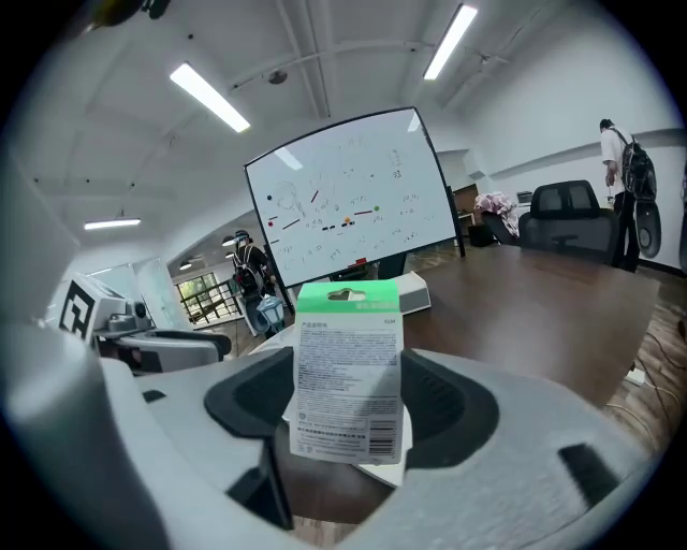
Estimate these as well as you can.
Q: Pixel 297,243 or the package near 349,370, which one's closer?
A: the package near 349,370
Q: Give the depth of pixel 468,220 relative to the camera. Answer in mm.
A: 3676 mm
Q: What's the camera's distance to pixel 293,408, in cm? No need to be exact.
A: 8 cm
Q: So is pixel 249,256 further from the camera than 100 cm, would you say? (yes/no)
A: yes
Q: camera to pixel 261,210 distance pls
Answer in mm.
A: 975 mm
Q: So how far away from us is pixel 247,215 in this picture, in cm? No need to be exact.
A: 307 cm
